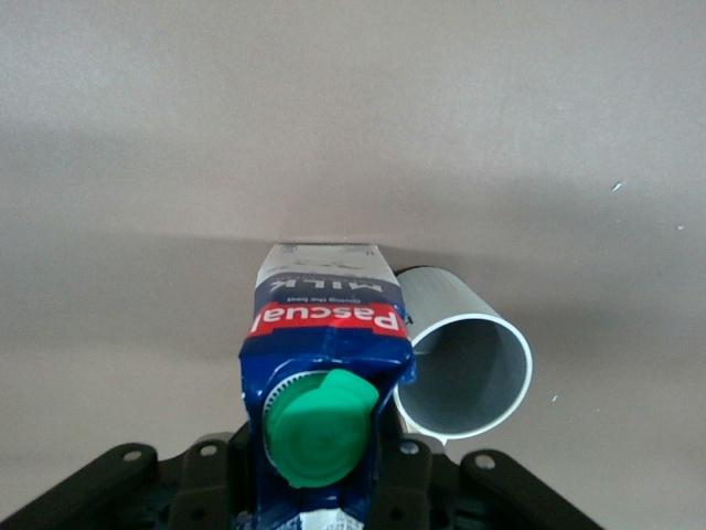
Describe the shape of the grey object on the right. It is a hollow cylinder with a round open end.
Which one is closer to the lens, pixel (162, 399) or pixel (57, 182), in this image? Pixel (57, 182), it seems.
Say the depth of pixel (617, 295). About 339 mm from the camera.
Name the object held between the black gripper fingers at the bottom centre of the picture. It is a Pascual milk carton.
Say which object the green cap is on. The blue carton
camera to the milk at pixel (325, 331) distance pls The depth is 130 mm.
